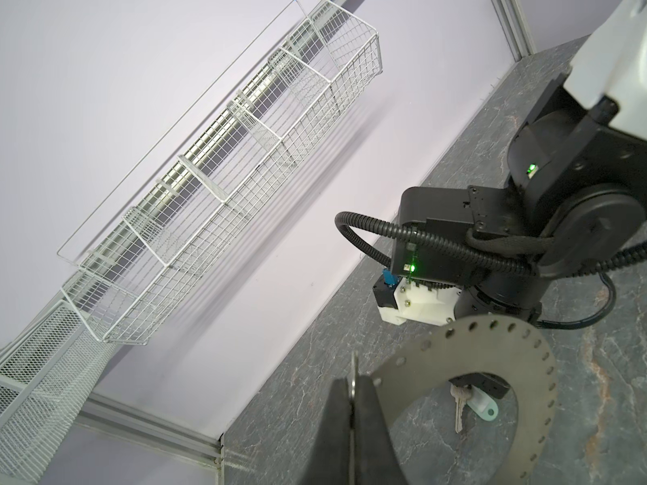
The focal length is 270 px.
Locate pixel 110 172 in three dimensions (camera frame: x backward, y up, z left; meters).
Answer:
(-0.463, 0.104, 0.335)

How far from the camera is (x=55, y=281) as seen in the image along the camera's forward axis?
0.477m

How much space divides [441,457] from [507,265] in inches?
9.35

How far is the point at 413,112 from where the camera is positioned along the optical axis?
633mm

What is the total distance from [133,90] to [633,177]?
0.579 metres

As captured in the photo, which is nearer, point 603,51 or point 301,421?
point 603,51

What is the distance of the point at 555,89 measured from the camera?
0.147 meters

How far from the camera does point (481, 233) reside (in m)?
0.168

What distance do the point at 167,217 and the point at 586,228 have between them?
555 millimetres

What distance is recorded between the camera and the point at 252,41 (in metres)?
0.473

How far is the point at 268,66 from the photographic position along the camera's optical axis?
0.488m

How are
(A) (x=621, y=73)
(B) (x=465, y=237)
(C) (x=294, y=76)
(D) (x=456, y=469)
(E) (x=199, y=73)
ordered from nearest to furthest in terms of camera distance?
(A) (x=621, y=73) → (B) (x=465, y=237) → (D) (x=456, y=469) → (E) (x=199, y=73) → (C) (x=294, y=76)

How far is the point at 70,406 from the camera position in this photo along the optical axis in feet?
1.188

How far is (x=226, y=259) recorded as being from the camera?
57.6 centimetres

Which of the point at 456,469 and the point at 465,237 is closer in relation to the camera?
the point at 465,237

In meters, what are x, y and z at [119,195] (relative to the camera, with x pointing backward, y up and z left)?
(-0.473, 0.072, 0.328)

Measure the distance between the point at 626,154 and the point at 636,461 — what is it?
0.771ft

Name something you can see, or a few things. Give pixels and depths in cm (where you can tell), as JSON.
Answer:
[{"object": "keyring", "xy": [500, 356]}, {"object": "white tag", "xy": [484, 405], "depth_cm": 28.5}, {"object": "silver key", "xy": [459, 407], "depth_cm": 30.1}]
